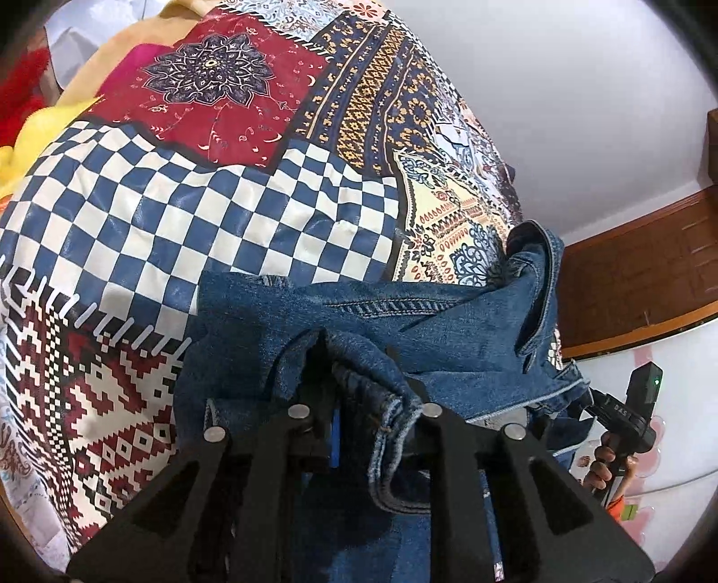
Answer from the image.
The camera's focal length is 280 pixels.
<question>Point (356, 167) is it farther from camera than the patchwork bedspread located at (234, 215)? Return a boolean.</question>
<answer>true</answer>
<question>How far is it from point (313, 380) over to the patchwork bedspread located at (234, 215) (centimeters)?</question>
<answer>about 9.0 cm</answer>
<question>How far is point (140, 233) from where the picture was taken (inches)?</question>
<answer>about 3.7 in</answer>
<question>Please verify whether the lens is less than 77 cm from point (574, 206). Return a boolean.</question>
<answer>false</answer>
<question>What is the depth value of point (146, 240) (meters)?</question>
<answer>about 0.097 m</answer>
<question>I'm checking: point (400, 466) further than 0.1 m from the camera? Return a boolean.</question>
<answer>false</answer>
